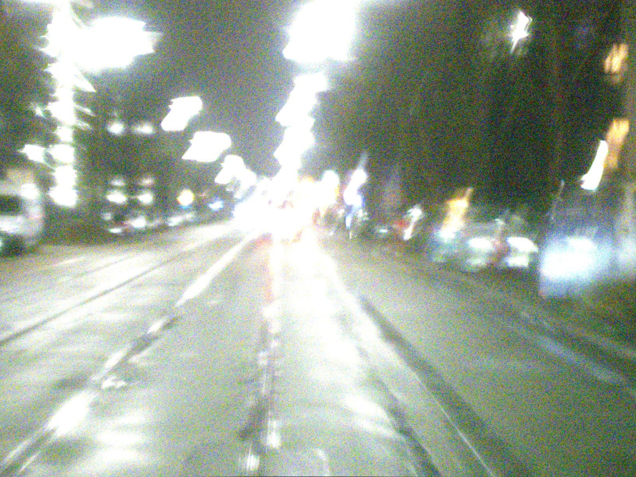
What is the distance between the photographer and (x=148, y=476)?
7.78 meters

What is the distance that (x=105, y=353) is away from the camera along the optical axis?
46.6 feet

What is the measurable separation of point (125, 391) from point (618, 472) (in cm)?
462

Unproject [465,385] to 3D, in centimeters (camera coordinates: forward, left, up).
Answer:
(1197, -130, -128)

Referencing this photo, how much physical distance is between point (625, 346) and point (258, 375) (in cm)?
518

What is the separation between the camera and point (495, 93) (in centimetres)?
4697

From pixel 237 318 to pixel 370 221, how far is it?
56764 mm

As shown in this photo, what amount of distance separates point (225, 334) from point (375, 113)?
58620 millimetres

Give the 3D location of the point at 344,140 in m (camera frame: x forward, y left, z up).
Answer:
(74.29, -1.47, 5.33)

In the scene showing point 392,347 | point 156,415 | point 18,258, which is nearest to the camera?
point 156,415

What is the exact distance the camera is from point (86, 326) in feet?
55.2

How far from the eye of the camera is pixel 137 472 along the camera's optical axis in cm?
784

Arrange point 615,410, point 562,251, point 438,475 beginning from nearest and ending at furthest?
point 438,475
point 615,410
point 562,251

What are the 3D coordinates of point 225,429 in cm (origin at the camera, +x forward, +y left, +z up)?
(927, 63, -129)

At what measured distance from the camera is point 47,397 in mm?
10861

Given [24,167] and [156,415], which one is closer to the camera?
[156,415]

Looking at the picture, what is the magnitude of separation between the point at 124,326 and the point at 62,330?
0.83 metres

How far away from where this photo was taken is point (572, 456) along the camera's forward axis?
861 cm

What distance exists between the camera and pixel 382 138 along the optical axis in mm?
74118

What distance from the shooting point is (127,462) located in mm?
8114

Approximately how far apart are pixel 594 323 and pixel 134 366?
24.3ft

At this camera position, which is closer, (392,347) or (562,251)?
(392,347)

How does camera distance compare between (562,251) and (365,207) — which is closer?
(562,251)
